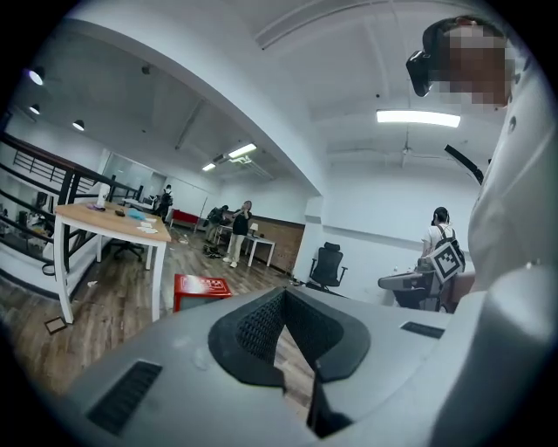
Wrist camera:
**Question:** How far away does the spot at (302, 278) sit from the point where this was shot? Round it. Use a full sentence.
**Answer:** In this image, the depth of the spot at (302, 278) is roughly 289 centimeters.

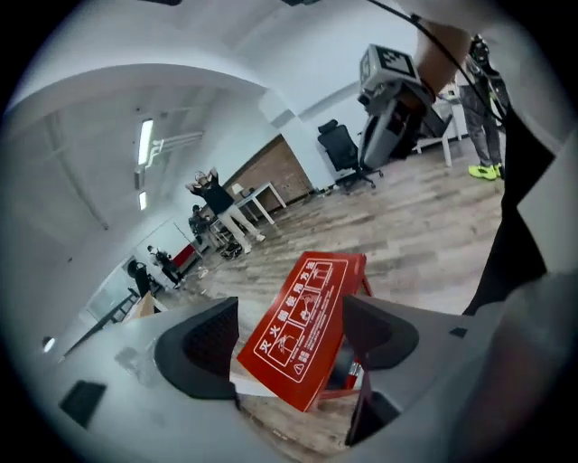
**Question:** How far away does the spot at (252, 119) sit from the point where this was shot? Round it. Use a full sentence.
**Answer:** In this image, the depth of the spot at (252, 119) is roughly 219 centimeters.

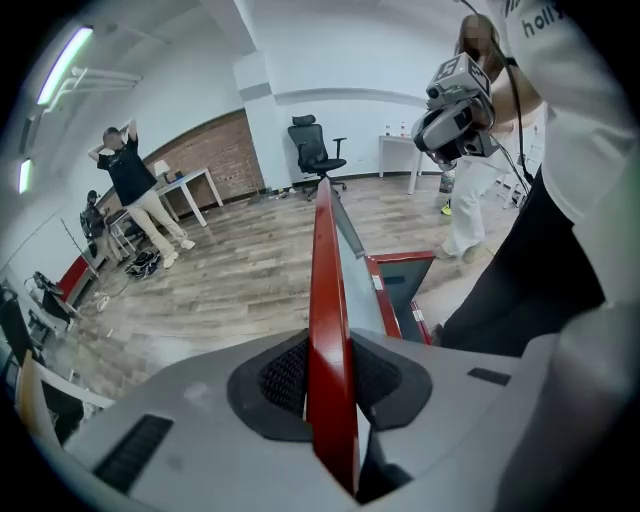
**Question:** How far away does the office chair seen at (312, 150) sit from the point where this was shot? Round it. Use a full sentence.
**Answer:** In this image, the depth of the office chair seen at (312, 150) is roughly 192 centimeters.

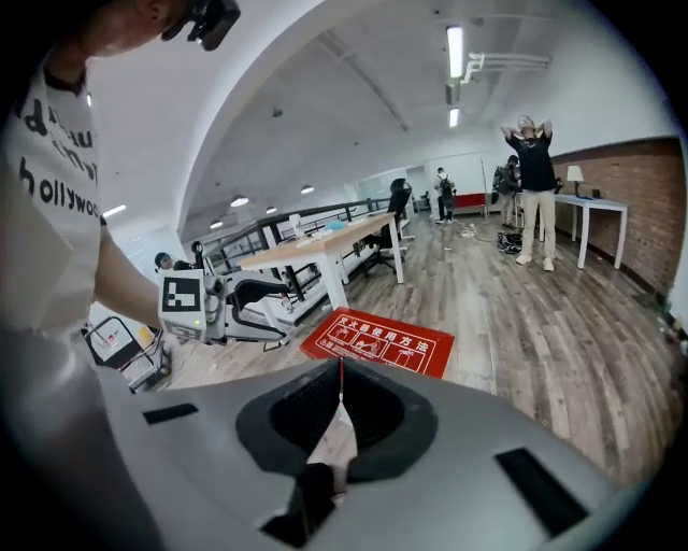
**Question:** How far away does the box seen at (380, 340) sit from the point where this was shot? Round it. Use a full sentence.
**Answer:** In this image, the depth of the box seen at (380, 340) is roughly 37 centimeters.

